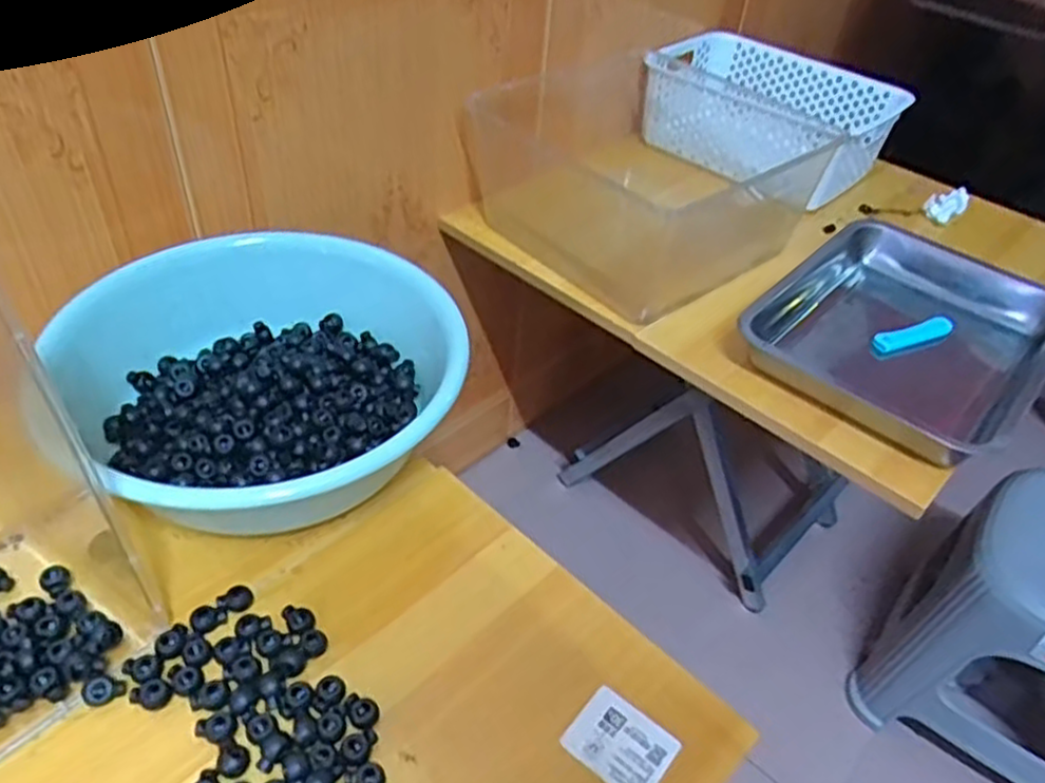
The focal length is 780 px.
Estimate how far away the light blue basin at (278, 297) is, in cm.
60.4
